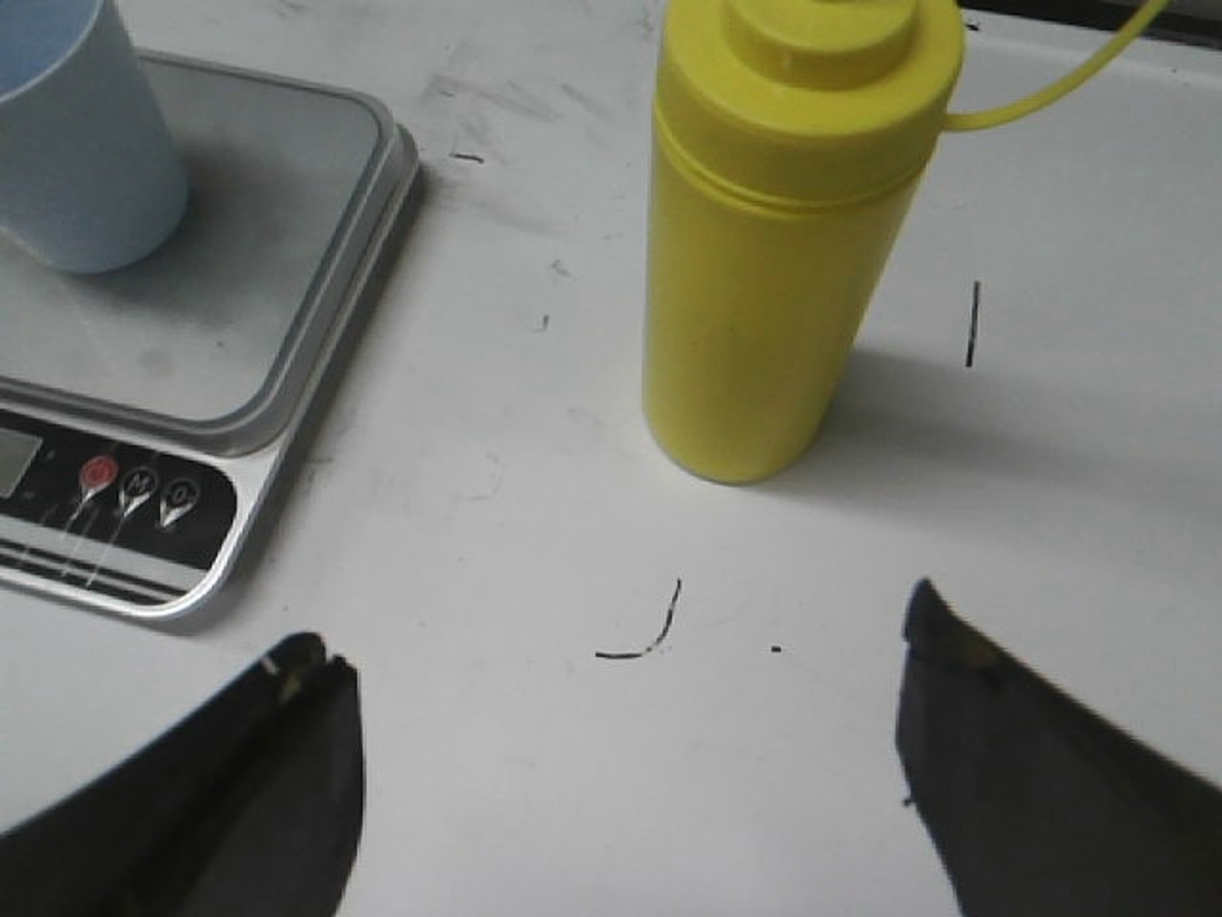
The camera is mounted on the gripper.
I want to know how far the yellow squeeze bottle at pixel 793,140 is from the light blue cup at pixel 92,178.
The yellow squeeze bottle at pixel 793,140 and the light blue cup at pixel 92,178 sit about 21 cm from each other.
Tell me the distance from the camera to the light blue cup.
The distance from the camera to the light blue cup is 28 cm.
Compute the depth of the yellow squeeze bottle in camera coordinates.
The picture puts the yellow squeeze bottle at a depth of 18 cm.
